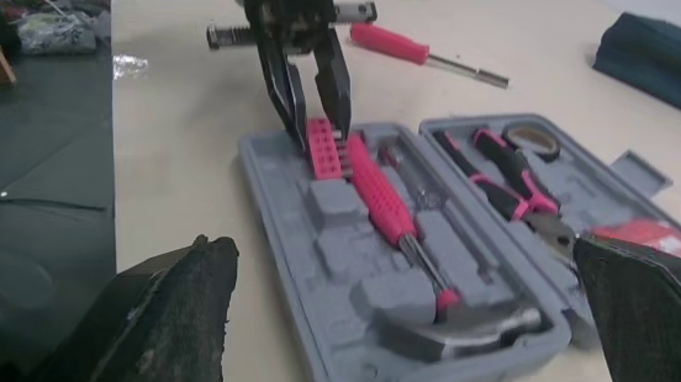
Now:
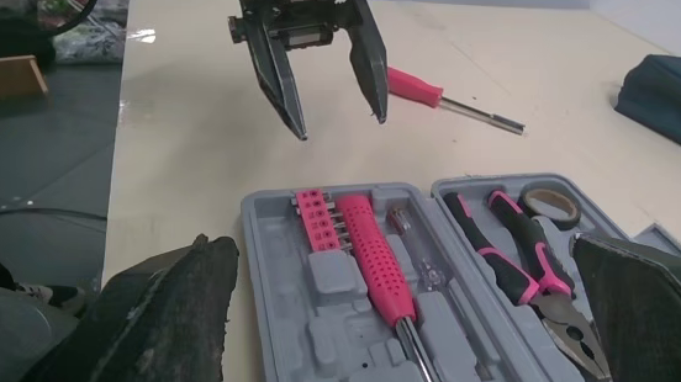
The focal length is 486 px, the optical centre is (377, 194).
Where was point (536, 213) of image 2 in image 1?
[518, 147]
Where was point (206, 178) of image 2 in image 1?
[202, 125]
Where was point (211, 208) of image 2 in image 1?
[210, 151]
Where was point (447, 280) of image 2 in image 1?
[442, 201]
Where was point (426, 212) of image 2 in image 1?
[417, 146]
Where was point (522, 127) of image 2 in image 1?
[507, 80]
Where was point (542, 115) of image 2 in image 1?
[521, 70]
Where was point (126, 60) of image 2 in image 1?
[110, 24]
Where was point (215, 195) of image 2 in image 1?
[213, 139]
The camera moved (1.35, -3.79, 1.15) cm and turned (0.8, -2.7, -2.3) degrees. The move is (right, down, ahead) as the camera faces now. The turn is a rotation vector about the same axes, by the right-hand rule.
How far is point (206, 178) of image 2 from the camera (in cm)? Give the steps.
Same point in image 1: (202, 125)
Lens distortion: small
Corrected for the turn = (202, 125) rotated by (-0.8, 2.7, 2.3) degrees = (230, 127)
Shift in y = 127 - 178 = -51 px
Pixels from centre = 127 - 194 = -67 px
Depth = (focal length * move down - pixels from centre * move ahead) / shift = (486 * (-3.79) - (-67) * 1.15) / (-51) = (-1841.94 - (-77.05)) / (-51) = -1764.89 / (-51) = 34.6 cm
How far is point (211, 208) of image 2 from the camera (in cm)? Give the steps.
Same point in image 1: (210, 151)
Lens distortion: small
Corrected for the turn = (210, 151) rotated by (-0.8, 2.7, 2.3) degrees = (237, 152)
Shift in y = 152 - 208 = -56 px
Pixels from centre = 152 - 194 = -42 px
Depth = (focal length * move down - pixels from centre * move ahead) / shift = (486 * (-3.79) - (-42) * 1.15) / (-56) = (-1841.94 - (-48.3)) / (-56) = -1793.64 / (-56) = 32.0 cm
